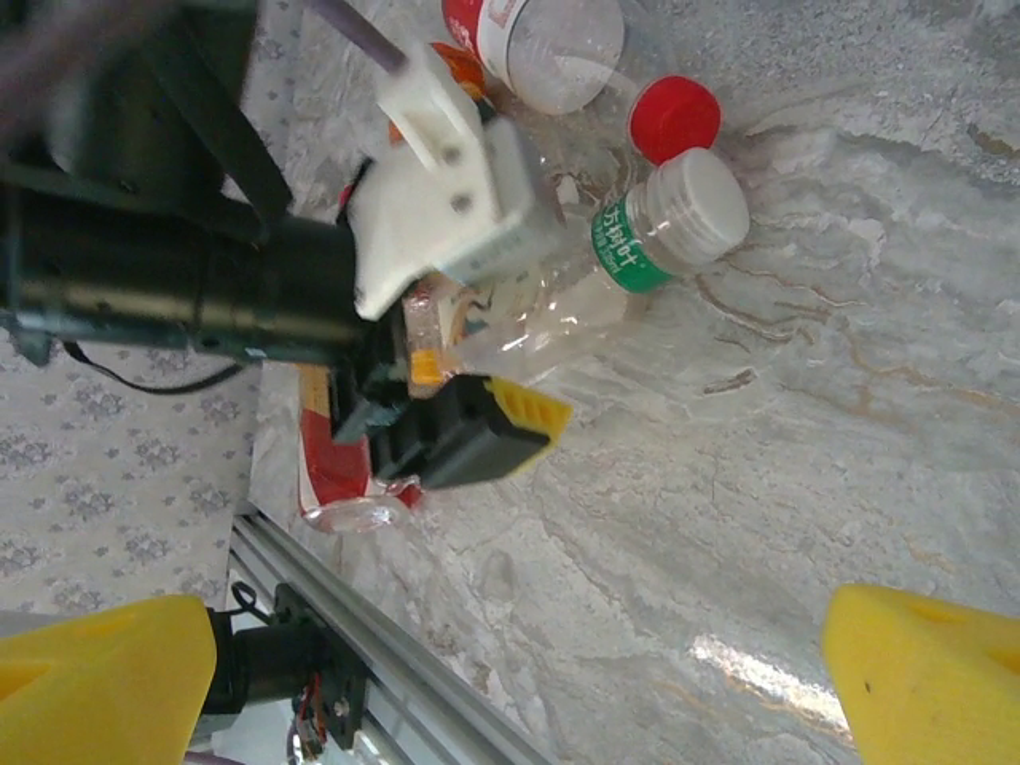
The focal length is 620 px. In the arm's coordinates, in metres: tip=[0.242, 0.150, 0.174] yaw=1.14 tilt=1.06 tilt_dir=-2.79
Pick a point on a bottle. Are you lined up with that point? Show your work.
Bottle: pixel (571, 56)
Going straight down, the gripper lands at: (929, 560)
Offset right in the image ≈ -0.102 m
Offset up in the image ≈ 0.231 m
Image right, in the arm's axes = (cos(yaw), sin(yaw)) = (cos(1.14), sin(1.14)) = (0.418, 0.909)
Image up, in the arm's axes = (-sin(yaw), cos(yaw)) = (-0.909, 0.418)
Move = offset right · image right + offset up · image up = -0.102 · (0.418, 0.909) + 0.231 · (-0.909, 0.418) = (-0.253, 0.004) m
New position = tip + move = (0.242, 0.150) + (-0.253, 0.004) = (-0.011, 0.154) m
Length of the move = √((-0.253)² + 0.004²) = 0.253 m
Lined up (within 0.02 m)? 0.253 ≥ 0.02, so no
